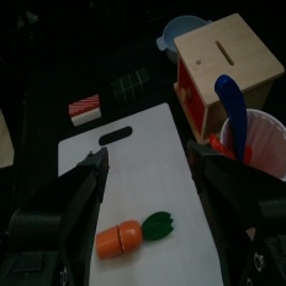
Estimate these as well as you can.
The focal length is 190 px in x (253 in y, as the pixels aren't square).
Q1. How much length does the carrot near (x=122, y=238) have? Tell me briefly.
A1. I'd put the carrot near (x=122, y=238) at 13.3 cm.

Q2. The carrot near (x=122, y=238) from the white cutting board near (x=134, y=170), distance? Tell me briefly.
A2. Roughly 11.8 cm.

Q3. Which is the far one, the white cutting board near (x=134, y=170) or the carrot near (x=122, y=238)? Tell me briefly.
A3. The white cutting board is further.

